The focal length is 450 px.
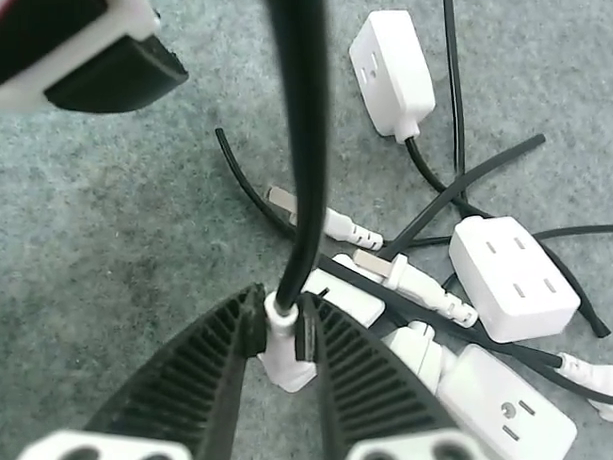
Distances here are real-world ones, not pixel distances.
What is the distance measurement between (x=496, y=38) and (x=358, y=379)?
0.234 meters

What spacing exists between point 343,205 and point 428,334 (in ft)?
0.216

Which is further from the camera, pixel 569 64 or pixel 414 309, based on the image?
pixel 569 64

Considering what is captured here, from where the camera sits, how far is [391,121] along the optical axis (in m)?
0.199

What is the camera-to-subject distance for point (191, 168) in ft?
0.661

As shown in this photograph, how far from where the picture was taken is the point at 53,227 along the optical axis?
0.173 meters

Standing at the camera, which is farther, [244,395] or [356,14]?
[356,14]

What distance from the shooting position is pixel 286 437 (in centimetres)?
17.8

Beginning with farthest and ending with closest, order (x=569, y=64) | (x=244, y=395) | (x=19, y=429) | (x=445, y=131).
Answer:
(x=569, y=64)
(x=445, y=131)
(x=244, y=395)
(x=19, y=429)

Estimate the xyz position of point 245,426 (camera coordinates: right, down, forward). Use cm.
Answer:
(-2.3, 7.5, 17.4)

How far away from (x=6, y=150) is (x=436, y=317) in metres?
0.180

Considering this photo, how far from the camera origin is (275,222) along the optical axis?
0.198 meters

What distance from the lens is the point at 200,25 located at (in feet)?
0.754

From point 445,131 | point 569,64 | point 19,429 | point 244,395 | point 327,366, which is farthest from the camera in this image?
point 569,64

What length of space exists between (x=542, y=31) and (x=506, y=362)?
197 millimetres

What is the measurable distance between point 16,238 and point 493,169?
21.3 centimetres

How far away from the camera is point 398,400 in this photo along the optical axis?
8.8 centimetres

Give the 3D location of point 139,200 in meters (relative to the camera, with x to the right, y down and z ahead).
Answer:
(-0.069, -0.012, 0.188)

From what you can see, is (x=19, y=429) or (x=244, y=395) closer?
(x=19, y=429)

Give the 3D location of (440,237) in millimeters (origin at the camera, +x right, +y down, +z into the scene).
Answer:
(61, 3, 209)

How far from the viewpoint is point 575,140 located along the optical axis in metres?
0.254

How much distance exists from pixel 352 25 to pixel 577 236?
0.157 meters

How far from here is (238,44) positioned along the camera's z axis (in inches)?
9.20
